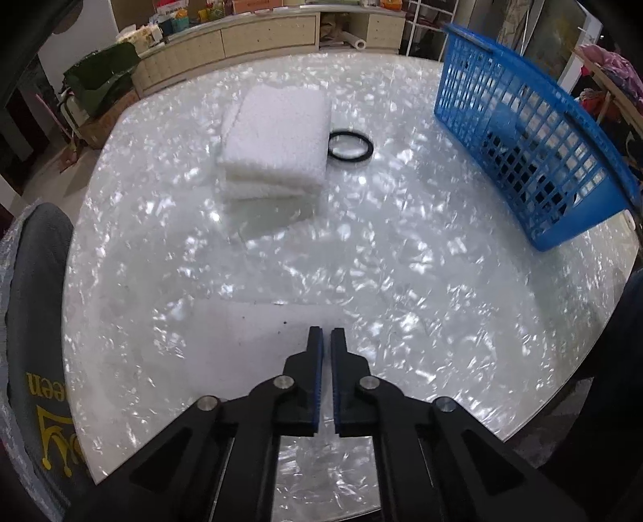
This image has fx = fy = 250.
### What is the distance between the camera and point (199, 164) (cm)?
Point (199, 164) sits about 20.1 cm away.

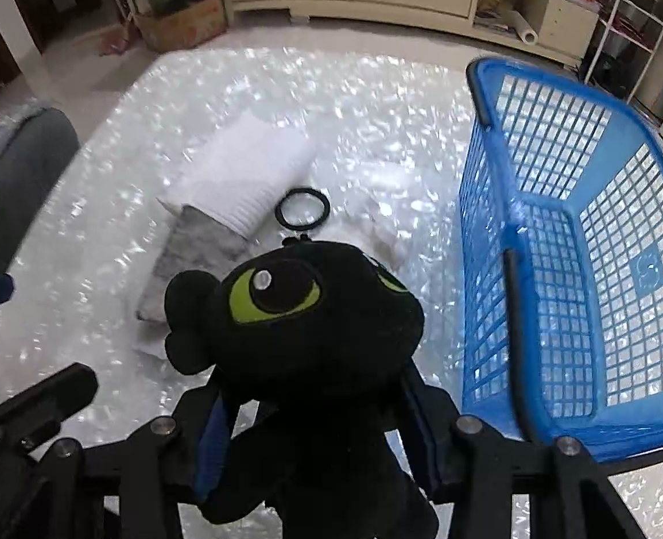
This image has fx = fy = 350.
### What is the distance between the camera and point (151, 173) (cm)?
Point (151, 173) sits about 33.6 cm away.

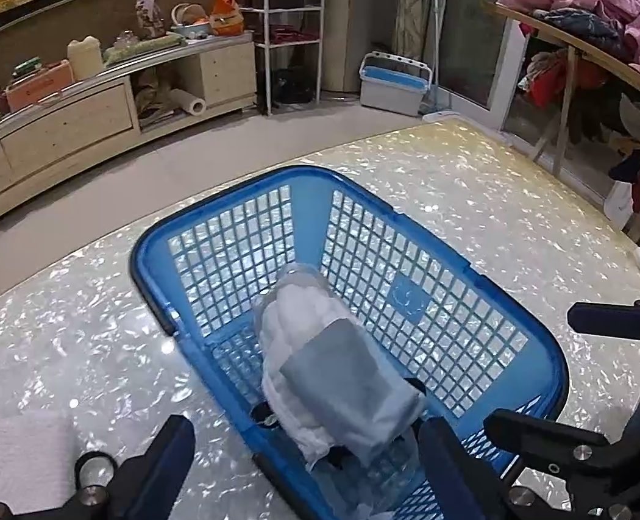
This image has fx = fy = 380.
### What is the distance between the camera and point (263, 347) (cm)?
Point (263, 347) sits about 26.5 cm away.

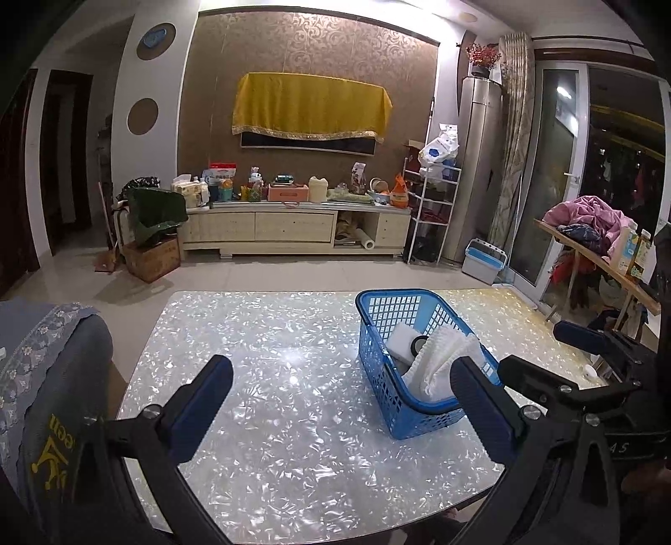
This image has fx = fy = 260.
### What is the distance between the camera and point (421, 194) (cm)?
Point (421, 194) sits about 177.6 cm away.

